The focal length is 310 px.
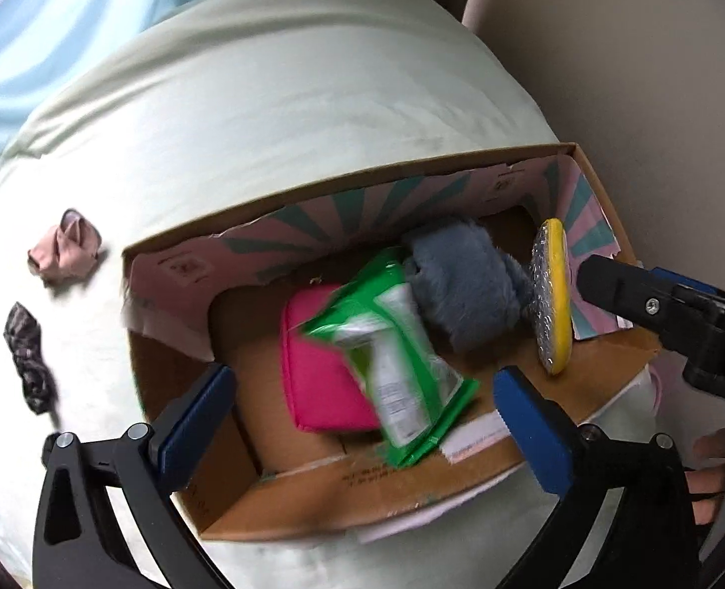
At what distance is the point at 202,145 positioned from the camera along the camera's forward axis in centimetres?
26.3

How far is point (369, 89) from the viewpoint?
28.0 cm

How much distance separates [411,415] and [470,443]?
42mm

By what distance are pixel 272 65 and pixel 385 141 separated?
0.611ft

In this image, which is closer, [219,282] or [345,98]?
[219,282]

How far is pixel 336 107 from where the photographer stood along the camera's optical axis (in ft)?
0.899

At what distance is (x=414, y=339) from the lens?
0.154 metres

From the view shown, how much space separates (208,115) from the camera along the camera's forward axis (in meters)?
0.270

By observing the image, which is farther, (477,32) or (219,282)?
(477,32)

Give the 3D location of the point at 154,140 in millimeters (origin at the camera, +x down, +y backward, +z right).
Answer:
(-175, -263, -243)

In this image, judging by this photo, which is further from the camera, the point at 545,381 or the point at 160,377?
the point at 545,381

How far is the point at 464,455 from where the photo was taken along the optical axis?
145 mm

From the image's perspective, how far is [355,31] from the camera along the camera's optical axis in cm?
30.0

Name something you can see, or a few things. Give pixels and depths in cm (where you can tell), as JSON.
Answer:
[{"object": "green wipes pack", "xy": [394, 357], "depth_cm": 14.9}, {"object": "pink pouch", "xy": [316, 373], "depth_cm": 18.2}, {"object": "cardboard box", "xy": [316, 494], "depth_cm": 14.9}, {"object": "dark patterned scrunchie", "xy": [29, 355]}, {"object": "pink scrunchie", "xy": [63, 250]}, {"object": "bed", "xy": [275, 138], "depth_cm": 26.5}]

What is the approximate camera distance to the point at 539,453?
0.073 meters

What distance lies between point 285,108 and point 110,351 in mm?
305

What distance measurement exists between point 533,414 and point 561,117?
0.563 m

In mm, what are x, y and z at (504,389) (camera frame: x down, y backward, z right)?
(36, -101, 52)
